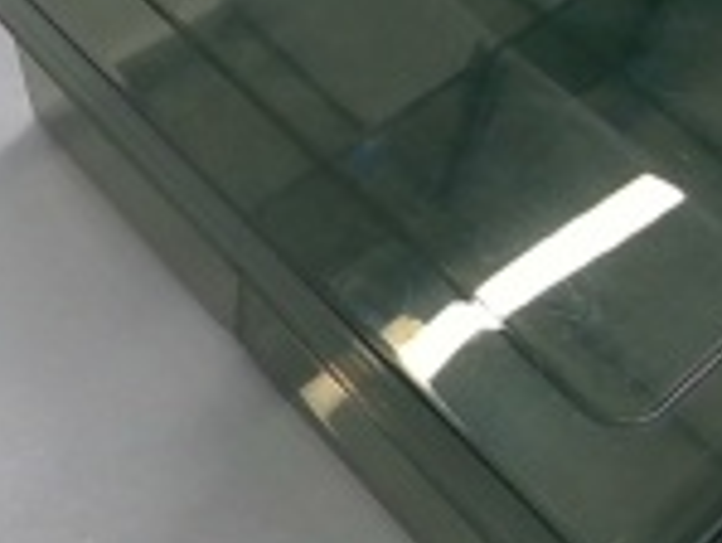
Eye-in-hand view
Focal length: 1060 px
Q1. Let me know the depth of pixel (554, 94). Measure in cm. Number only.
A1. 15.5

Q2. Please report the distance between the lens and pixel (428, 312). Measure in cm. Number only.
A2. 13.2

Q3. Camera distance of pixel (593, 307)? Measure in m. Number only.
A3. 0.135

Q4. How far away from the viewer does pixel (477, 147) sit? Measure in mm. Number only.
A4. 149

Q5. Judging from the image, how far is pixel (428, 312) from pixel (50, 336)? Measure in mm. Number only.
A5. 71

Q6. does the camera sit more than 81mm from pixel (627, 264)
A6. yep

